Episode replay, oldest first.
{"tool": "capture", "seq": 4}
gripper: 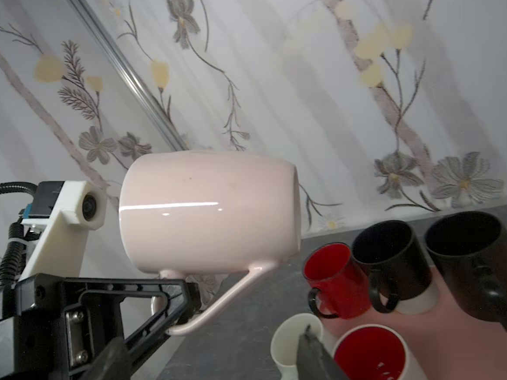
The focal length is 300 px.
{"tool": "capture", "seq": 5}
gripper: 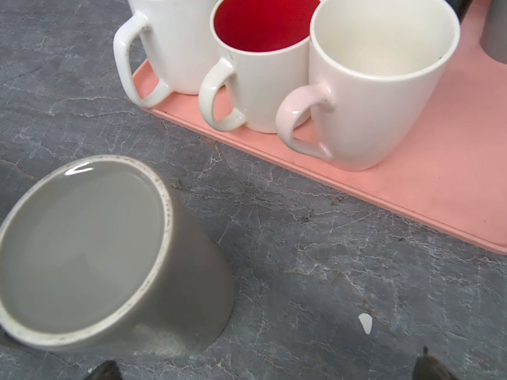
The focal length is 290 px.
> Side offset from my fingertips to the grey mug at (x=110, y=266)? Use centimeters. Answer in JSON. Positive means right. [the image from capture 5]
{"right_cm": -6.2}
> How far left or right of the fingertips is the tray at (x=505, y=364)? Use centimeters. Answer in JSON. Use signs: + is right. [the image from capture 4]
{"right_cm": 31.4}
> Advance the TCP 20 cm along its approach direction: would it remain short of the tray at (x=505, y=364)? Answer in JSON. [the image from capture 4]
{"estimate": false}
